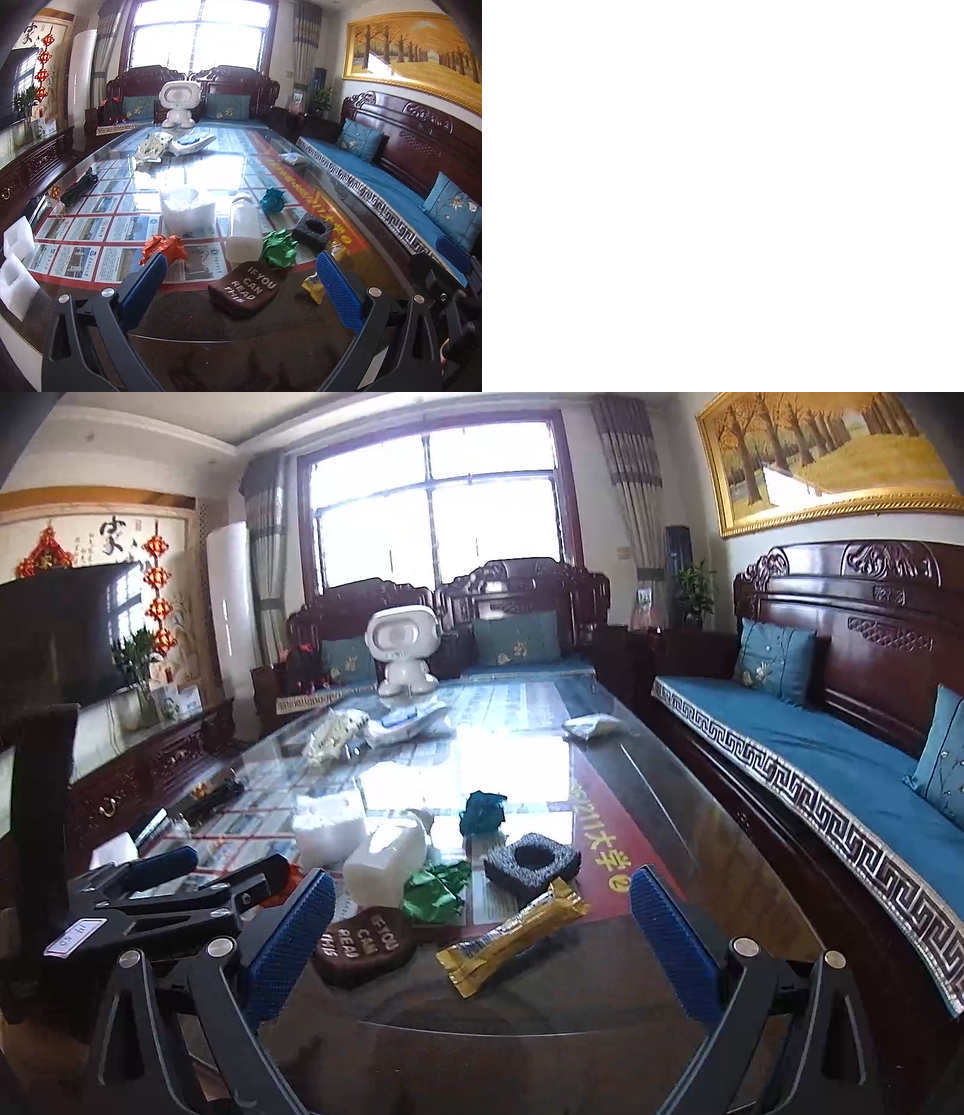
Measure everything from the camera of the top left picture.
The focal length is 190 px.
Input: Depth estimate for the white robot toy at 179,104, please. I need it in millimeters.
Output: 951 millimeters
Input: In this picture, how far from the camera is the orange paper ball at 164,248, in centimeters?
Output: 22.0 centimeters
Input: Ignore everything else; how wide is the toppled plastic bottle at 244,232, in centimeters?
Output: 4.6 centimeters
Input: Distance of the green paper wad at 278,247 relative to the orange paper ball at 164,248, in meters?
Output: 0.160 meters
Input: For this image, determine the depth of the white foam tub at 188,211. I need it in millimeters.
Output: 281 millimeters
